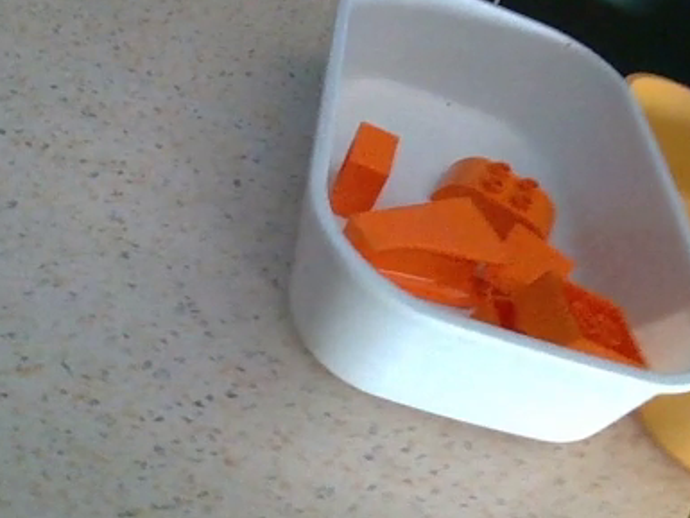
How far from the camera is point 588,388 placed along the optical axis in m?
0.225

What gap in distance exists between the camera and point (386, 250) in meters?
0.276

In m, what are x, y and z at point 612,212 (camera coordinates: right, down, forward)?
(0.130, -0.023, 0.344)

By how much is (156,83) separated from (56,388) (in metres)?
0.177

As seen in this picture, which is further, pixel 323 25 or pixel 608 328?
pixel 323 25

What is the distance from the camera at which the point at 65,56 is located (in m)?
0.329

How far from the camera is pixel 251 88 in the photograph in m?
0.368

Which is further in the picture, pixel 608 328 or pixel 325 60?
pixel 325 60

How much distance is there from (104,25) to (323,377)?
0.730 ft

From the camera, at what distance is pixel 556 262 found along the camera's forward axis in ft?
1.003

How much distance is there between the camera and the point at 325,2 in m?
0.468

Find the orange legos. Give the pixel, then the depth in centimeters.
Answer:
(470, 233), 29.3 centimeters

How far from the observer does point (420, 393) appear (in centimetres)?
24.4

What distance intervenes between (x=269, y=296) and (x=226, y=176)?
0.069 metres

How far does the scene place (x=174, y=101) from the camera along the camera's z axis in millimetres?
336

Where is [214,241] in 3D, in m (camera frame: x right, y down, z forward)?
(-0.054, -0.007, 0.285)

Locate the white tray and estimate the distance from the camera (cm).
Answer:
[470, 377], 22.9 cm

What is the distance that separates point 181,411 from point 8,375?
5.5 cm

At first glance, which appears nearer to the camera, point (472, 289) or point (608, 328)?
point (608, 328)
